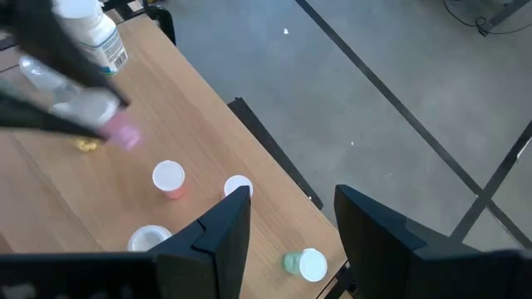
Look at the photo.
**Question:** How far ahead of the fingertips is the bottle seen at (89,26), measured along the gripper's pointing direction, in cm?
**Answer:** 18.1 cm along the approach axis.

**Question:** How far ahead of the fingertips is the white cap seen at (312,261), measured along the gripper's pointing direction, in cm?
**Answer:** 9.3 cm along the approach axis.

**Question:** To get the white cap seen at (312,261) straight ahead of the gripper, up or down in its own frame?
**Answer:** It's down in the gripper's frame.

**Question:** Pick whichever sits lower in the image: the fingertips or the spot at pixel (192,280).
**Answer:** The spot at pixel (192,280) is lower in the image.

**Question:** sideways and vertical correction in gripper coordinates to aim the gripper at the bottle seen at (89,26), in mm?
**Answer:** It's 183 mm left and 78 mm up in the gripper's frame.

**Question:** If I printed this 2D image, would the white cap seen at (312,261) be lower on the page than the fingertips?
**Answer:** Yes.

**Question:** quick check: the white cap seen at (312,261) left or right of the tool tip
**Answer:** That's right.

